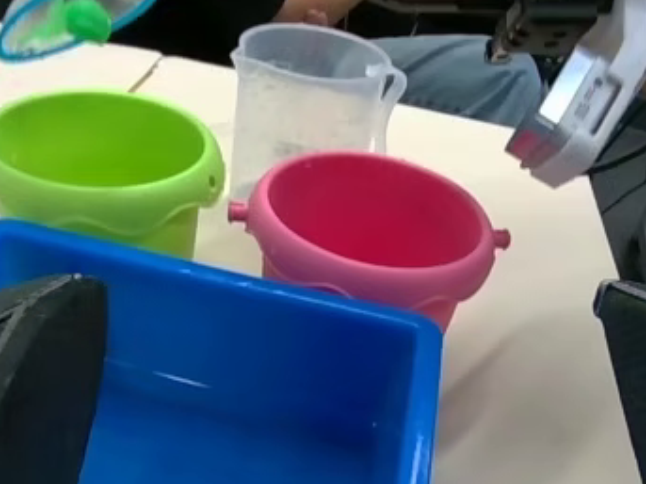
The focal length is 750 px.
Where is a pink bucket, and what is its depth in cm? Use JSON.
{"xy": [358, 225], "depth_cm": 41.2}
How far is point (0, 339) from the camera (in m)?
0.070
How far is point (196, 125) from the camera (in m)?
0.396
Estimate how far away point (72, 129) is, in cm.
40.9
